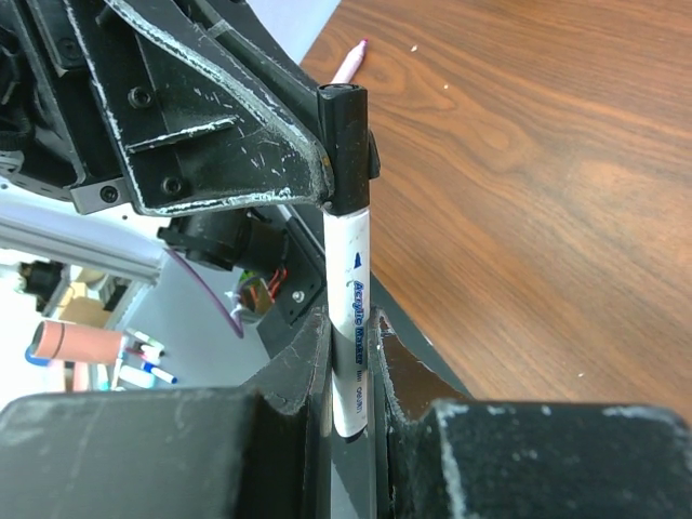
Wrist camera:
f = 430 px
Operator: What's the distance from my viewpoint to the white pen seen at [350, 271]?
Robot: 11.6 centimetres.
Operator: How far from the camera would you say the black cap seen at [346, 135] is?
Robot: 10.2 centimetres.
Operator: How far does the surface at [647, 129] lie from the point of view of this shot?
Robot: 30.2 centimetres.
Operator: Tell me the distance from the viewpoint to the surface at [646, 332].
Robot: 27.0 centimetres.
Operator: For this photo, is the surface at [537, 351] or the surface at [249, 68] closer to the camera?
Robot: The surface at [249, 68].
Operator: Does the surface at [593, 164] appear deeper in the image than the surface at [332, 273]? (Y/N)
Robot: Y.
